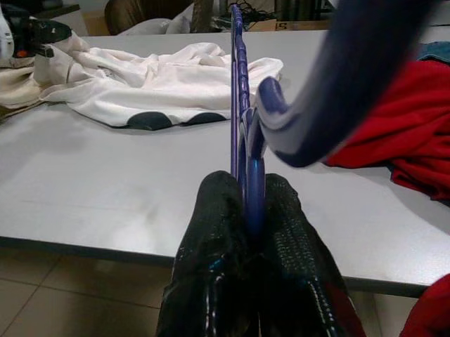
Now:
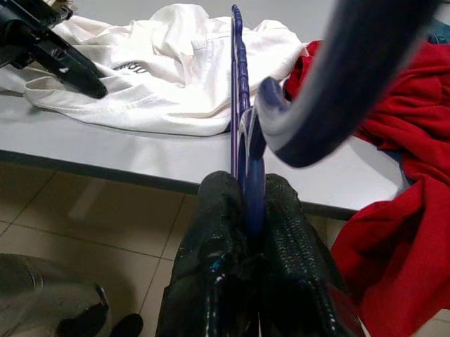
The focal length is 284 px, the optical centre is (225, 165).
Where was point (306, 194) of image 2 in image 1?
[357, 268]
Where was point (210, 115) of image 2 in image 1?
hidden
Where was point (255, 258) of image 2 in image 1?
on the gripper
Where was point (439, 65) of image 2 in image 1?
out of view
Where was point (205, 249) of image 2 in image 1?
on the gripper
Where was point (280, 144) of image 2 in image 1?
on the gripper
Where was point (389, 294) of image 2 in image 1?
out of view
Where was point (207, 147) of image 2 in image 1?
hidden
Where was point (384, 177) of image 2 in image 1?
[449, 236]
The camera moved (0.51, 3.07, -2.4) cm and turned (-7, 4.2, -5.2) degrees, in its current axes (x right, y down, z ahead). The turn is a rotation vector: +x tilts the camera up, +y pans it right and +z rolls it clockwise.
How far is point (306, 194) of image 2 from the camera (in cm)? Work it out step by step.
Same point in image 1: (357, 268)
Lens distortion: small
Corrected for the turn = (357, 268) rotated by (7, -4.2, 5.2) degrees = (321, 238)
Shift in y = 238 − 194 = 44 px
Pixels from centre = 238 − 165 = 73 px
Depth = (focal length × move down − pixels from centre × move ahead) ÷ shift = (284 × 3.07 − 73 × (-2.4)) ÷ 44 = (871.88 − (-175.2)) ÷ 44 = 1047.08 ÷ 44 = 23.8 cm
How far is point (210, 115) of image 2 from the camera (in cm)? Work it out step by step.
Same point in image 1: hidden, so can't triangulate
Estimated depth ≈ 29.2 cm
